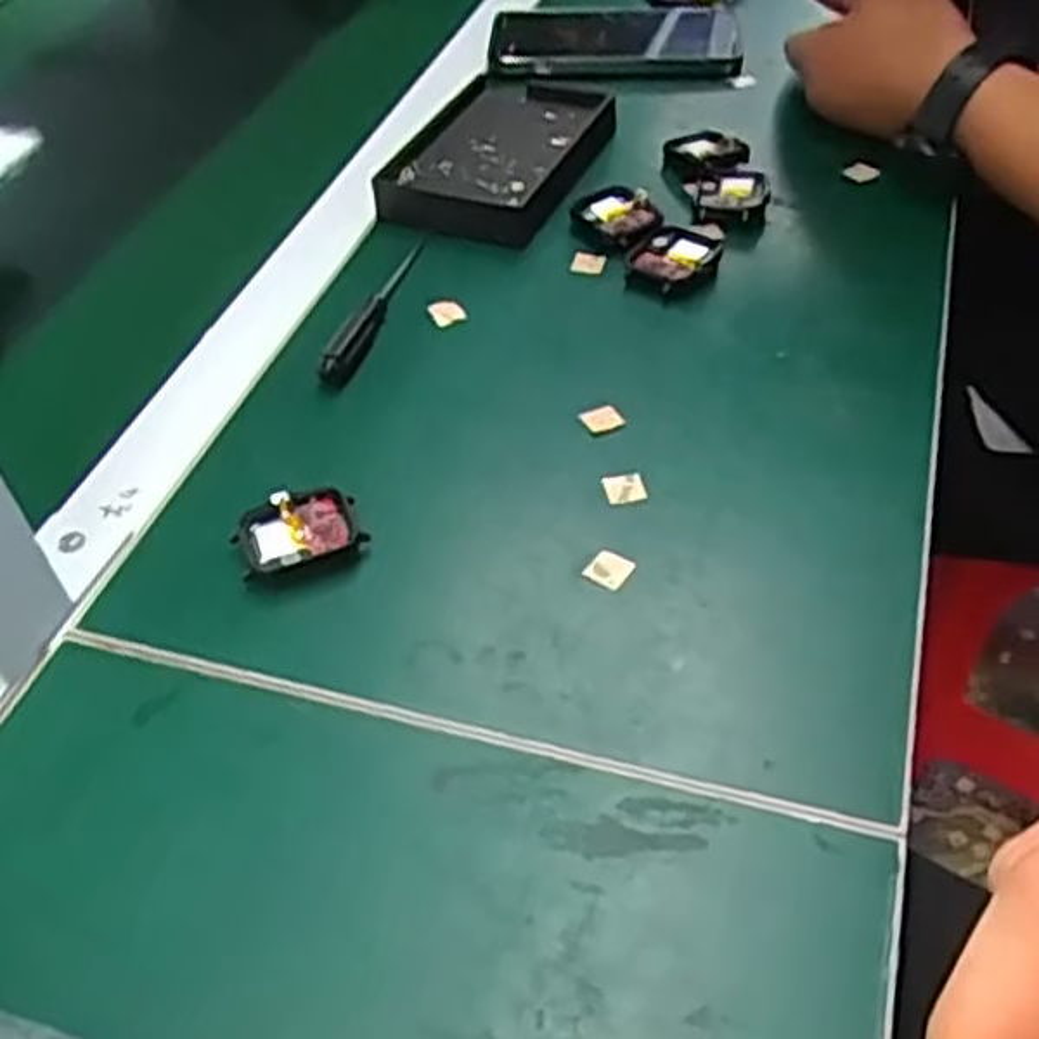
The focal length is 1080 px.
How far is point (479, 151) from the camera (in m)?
0.601
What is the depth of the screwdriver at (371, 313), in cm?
52.5
